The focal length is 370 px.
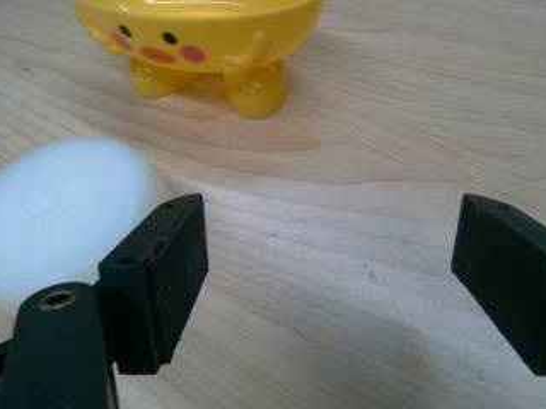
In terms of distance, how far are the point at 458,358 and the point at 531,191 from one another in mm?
78

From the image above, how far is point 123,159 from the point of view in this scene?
5.26 inches

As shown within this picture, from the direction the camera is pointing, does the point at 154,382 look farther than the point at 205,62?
No

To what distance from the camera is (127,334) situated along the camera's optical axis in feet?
0.22

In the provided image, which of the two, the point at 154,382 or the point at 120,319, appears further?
the point at 154,382

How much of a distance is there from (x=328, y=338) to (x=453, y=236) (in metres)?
0.06

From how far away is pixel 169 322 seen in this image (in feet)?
0.24

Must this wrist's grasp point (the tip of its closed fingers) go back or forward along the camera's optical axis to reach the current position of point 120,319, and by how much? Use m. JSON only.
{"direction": "back", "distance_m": 0.045}

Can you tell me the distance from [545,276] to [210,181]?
0.13m

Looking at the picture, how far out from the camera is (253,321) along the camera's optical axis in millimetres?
133

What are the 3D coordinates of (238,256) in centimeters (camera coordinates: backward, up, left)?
(-14.7, -2.0, 1.3)

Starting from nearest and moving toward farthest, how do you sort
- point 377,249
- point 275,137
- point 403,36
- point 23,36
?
1. point 377,249
2. point 275,137
3. point 403,36
4. point 23,36

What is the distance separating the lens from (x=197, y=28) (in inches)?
5.61

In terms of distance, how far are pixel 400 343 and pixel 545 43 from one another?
0.19 m

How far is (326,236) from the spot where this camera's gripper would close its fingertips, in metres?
0.04

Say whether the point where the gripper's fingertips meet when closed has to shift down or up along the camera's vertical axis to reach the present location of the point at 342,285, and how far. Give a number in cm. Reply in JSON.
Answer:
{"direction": "down", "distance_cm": 2.3}

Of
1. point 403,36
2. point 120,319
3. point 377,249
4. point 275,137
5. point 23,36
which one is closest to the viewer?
point 120,319

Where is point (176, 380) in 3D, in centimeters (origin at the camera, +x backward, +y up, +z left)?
(-12.6, -5.9, 3.2)

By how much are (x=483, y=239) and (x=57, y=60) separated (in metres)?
0.26

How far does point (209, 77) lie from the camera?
0.683ft

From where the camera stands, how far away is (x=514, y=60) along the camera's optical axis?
7.42 inches

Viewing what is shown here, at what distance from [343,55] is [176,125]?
100 millimetres

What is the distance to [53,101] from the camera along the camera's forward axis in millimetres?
213

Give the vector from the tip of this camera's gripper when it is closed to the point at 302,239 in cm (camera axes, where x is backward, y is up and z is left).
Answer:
(-3.6, -0.7, 0.5)

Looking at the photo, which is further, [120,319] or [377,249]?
[377,249]

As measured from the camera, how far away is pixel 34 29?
25.9 cm

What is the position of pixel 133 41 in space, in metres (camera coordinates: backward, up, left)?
(-0.159, 0.068, 0.058)
